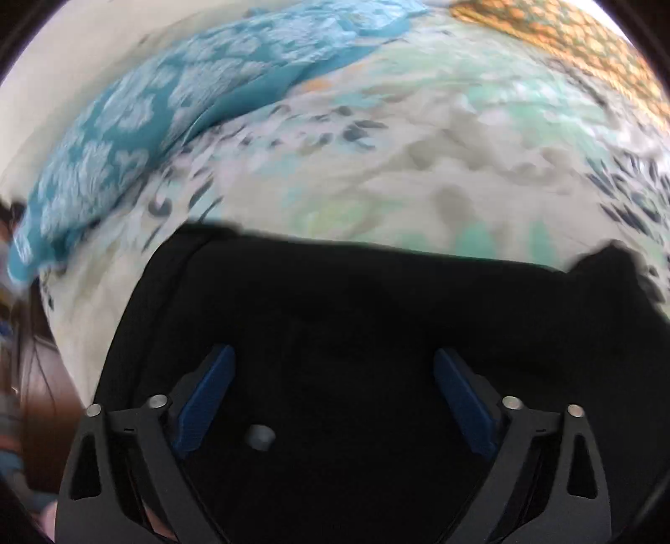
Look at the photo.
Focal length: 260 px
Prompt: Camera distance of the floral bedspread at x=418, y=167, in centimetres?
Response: about 17.8 cm

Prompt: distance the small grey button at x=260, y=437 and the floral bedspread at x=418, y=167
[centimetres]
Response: about 20.3 cm

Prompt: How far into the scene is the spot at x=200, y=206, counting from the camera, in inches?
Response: about 8.1 in

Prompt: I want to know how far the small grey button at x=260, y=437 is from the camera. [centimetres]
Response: about 9.5 cm

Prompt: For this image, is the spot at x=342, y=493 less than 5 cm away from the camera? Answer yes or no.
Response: no

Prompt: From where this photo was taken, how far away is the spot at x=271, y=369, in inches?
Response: about 4.2 in

